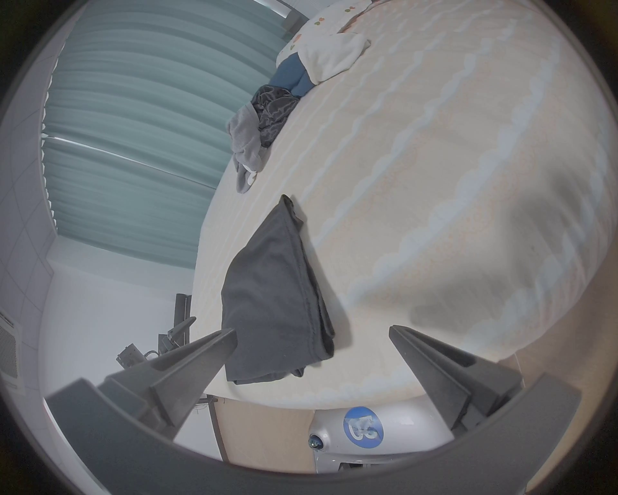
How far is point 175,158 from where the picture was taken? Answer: 120.1cm.
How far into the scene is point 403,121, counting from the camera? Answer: 12.7cm.
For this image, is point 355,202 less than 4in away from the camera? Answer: No.
